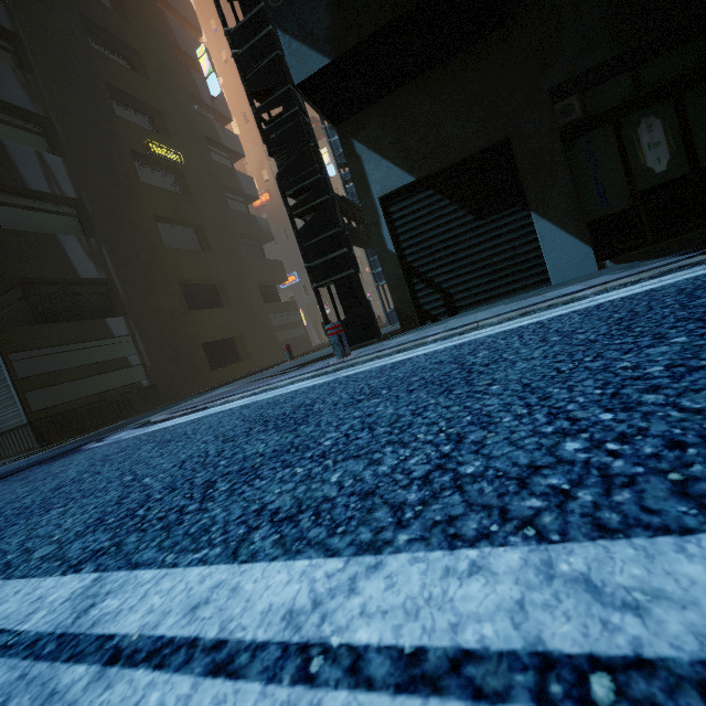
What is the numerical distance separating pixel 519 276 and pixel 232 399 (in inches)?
203

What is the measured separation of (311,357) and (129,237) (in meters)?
10.8

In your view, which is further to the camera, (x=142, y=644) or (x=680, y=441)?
(x=680, y=441)

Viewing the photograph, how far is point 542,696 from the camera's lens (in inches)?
15.4

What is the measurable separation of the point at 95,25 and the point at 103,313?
13.9m

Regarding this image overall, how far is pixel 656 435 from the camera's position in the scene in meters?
0.80

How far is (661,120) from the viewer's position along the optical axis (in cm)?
529

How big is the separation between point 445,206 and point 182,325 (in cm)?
1305

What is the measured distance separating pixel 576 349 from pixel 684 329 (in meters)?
0.40

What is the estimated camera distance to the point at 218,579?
0.82 m

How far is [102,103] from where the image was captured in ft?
49.0

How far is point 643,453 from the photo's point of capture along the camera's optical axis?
752 mm

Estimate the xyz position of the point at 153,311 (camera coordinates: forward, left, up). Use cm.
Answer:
(1437, 810, 168)

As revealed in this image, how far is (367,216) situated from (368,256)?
187 inches

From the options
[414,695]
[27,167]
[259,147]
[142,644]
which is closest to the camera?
[414,695]

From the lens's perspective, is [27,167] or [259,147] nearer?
[27,167]

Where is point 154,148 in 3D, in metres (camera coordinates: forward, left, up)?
(16.81, 9.43, 9.75)

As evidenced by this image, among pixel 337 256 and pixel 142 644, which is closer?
pixel 142 644

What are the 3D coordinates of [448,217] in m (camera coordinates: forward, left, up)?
(6.26, -1.69, 2.40)

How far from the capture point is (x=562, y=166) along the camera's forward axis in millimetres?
5480

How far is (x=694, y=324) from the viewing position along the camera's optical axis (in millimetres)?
1491

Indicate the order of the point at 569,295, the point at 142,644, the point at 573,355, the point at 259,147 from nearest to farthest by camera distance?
1. the point at 142,644
2. the point at 573,355
3. the point at 569,295
4. the point at 259,147

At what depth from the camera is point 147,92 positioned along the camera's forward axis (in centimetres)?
1755
